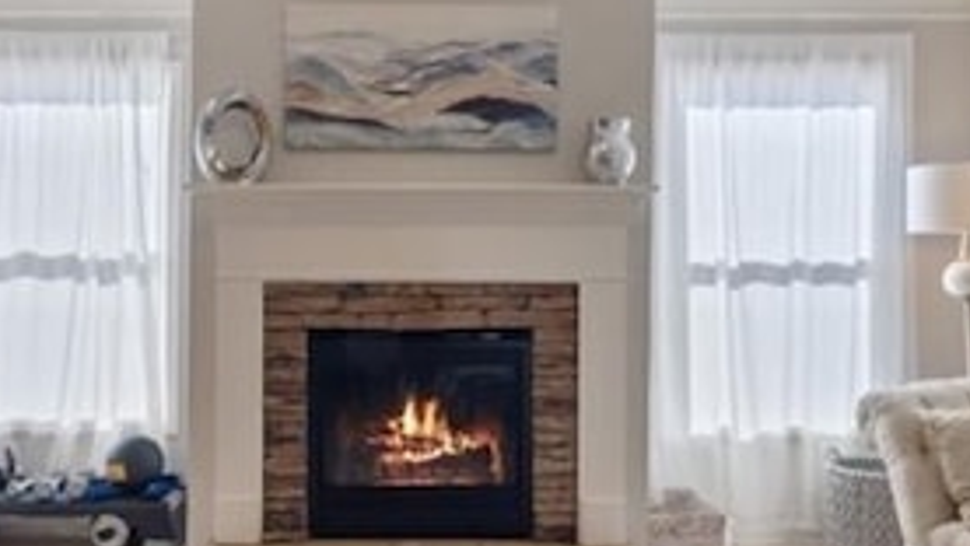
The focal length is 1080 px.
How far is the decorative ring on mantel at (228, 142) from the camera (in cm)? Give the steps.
Endpoints: (232, 90), (232, 184)
Physical size: about 34.9 cm
Apparent size = 184 - 90 = 94 px
Distance from the camera = focal length * physical size / apparent size = 1080 * 34.9 / 94 = 401.0 cm
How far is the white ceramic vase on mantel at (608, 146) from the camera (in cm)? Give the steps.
Endpoints: (611, 116), (611, 185)
Physical size: about 25.7 cm
Apparent size = 185 - 116 = 69 px
Distance from the camera = focal length * physical size / apparent size = 1080 * 25.7 / 69 = 402.3 cm
